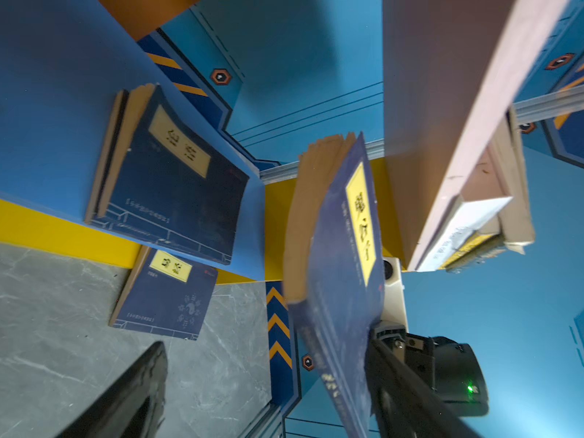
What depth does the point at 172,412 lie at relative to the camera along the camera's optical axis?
1.313ft

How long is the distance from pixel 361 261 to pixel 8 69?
0.905 feet

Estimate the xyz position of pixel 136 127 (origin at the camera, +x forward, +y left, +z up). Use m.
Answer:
(0.208, 0.141, 0.077)

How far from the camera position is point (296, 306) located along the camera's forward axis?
85mm

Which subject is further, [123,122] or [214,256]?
[214,256]

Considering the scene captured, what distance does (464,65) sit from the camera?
0.330 ft

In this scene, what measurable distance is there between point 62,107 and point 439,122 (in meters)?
0.269

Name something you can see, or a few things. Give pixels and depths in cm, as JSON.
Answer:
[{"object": "blue board", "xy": [20, 94], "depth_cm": 15.4}]

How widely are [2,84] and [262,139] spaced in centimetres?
62.7

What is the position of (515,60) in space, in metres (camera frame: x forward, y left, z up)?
(0.083, -0.068, 0.046)

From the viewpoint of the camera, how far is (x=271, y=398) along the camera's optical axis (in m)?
0.746

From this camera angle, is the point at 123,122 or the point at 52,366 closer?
the point at 123,122

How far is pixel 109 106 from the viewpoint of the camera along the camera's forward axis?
0.217 m

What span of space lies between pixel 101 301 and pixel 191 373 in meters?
0.229

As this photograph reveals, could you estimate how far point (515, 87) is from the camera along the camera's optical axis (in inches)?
3.62

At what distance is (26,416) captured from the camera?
230mm

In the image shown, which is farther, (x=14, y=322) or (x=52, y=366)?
(x=52, y=366)

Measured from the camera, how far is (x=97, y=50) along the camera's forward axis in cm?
21.3
